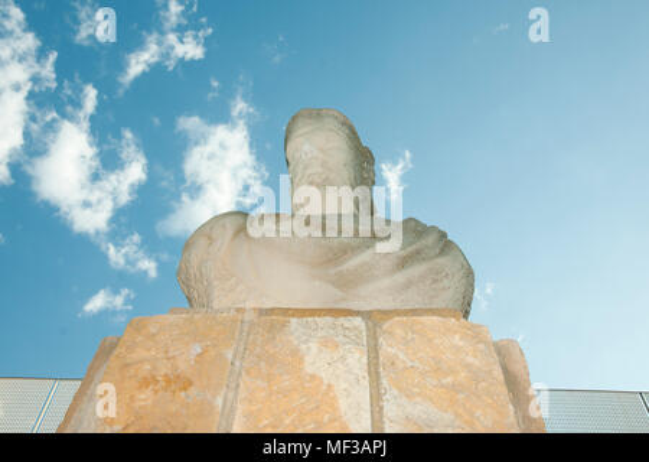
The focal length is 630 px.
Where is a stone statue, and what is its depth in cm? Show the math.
Position in the image: (322, 257)
Edge pixels: (192, 237), (460, 251)
Apparent size = sqrt((460 - 192)**2 + (251 - 237)**2) = 268 px
Physical size ~ 80.1 cm
Depth = focal length * physical size / apparent size = 630 * 80.1 / 268 = 188.3 cm
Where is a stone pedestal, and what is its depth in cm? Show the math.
Position in the image: (306, 374)
Edge pixels: (85, 378), (527, 374)
Apparent size = sqrt((527 - 85)**2 + (378 - 374)**2) = 442 px
Physical size ~ 102.2 cm
Depth = focal length * physical size / apparent size = 630 * 102.2 / 442 = 145.7 cm
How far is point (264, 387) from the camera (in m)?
1.439
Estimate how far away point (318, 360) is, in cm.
147.6
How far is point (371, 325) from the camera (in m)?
1.542
